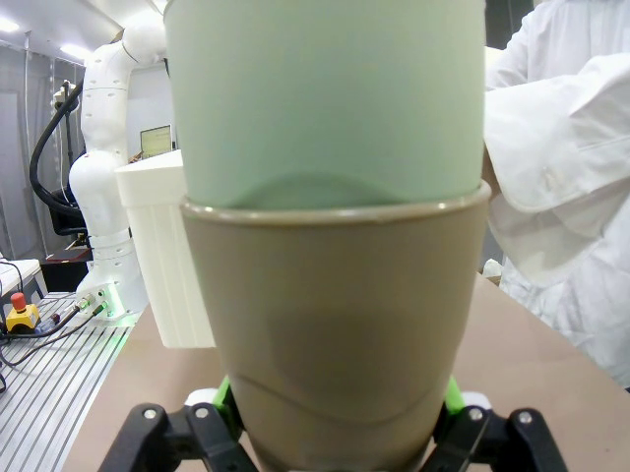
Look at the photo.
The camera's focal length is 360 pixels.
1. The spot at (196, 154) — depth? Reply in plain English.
Estimated at 63 millimeters.
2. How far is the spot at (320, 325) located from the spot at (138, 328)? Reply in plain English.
That's roughly 503 millimeters.
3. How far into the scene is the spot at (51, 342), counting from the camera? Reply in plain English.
It's about 640 millimeters away.
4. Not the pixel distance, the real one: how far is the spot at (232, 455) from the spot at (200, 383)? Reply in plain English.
Roughly 332 millimeters.
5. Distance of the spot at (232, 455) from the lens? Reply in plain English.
The camera is 72 millimeters from the spot at (232, 455).
